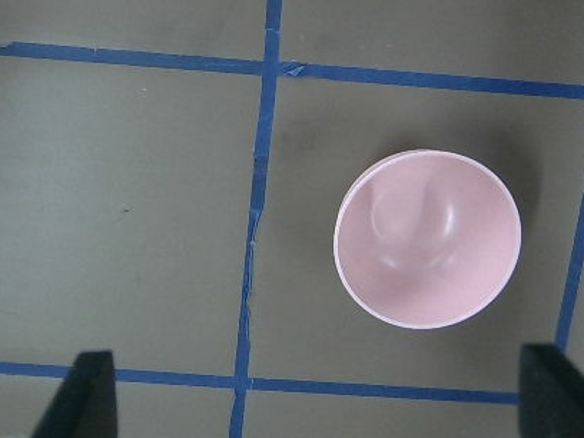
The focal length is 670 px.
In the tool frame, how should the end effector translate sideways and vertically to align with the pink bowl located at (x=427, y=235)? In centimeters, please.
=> Move 10.1 centimeters to the right and 5.3 centimeters down.
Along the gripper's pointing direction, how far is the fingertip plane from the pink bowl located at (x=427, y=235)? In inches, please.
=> Approx. 12.1 inches.
